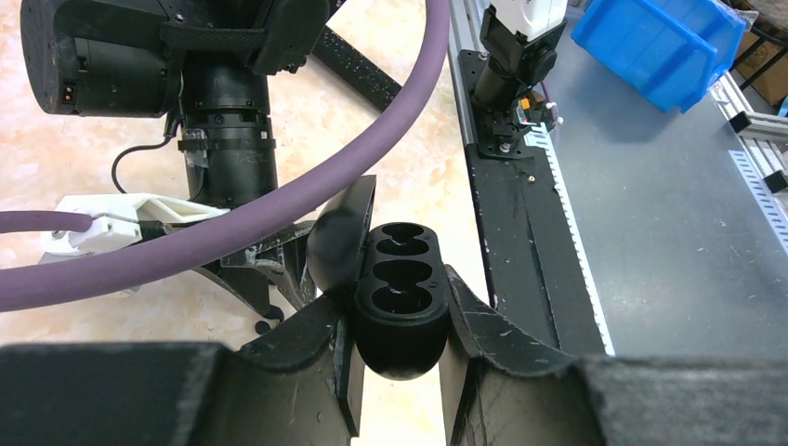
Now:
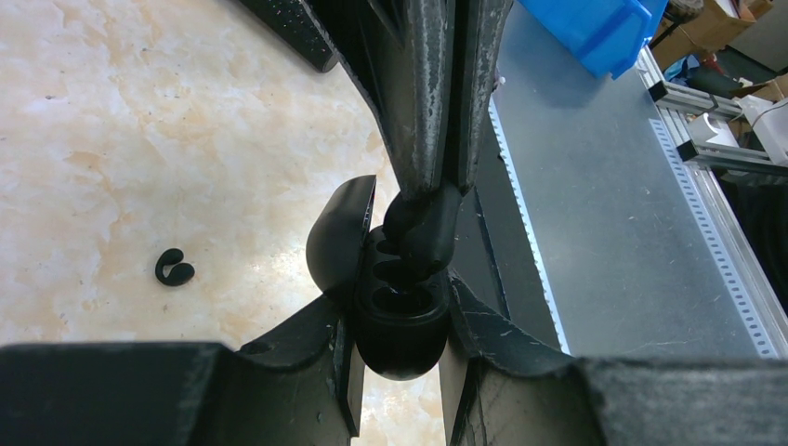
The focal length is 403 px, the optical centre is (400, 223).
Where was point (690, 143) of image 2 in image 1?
[780, 173]
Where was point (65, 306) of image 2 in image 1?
[202, 293]
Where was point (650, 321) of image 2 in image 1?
[719, 354]
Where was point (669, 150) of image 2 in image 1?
[754, 181]
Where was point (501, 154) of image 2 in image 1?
[555, 187]
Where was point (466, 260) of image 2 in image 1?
[516, 281]
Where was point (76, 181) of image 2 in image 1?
hidden
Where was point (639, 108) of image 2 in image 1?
[717, 139]
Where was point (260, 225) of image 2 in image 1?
hidden
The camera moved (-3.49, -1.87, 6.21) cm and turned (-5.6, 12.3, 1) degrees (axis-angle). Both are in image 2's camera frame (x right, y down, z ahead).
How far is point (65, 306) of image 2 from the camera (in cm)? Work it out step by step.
In image 1: (202, 293)
Lens distortion: small
With the camera's turn undone = (202, 293) rotated by (5.6, -12.3, -1) degrees = (85, 265)
Parallax in y = 265 - 306 = -41 px
Pixels from centre = 265 - 223 = 42 px
Depth = (focal length * move down - pixels from centre * move ahead) / parallax = (403 * (-1.87) - 42 * 6.21) / (-41) = (-753.61 - 260.82) / (-41) = -1014.43 / (-41) = 24.7 cm
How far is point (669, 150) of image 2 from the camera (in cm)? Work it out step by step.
In image 1: (754, 181)
Lens distortion: small
With the camera's turn undone = (754, 181) rotated by (5.6, -12.3, -1) degrees = (626, 145)
Parallax in x = 626 - 669 = -43 px
Pixels from centre = 626 - 400 = 226 px
Depth = (focal length * move right - pixels from centre * move ahead) / parallax = (403 * (-3.49) - 226 * 6.21) / (-43) = (-1406.47 - 1403.46) / (-43) = -2809.93 / (-43) = 65.3 cm
